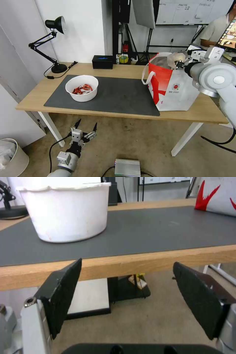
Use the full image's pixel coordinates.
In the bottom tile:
Prompt: Is the bowl located at x=65, y=211 less than 500 mm out from the lens? Reply YES or NO.
Response: YES

Prompt: Which one is deeper in the image, the spot at pixel x=82, y=323 or the spot at pixel x=144, y=269?
Response: the spot at pixel x=82, y=323

Prompt: Depth of the spot at pixel x=171, y=188 from the viewer? Roughly is fine.
Response: about 3043 mm

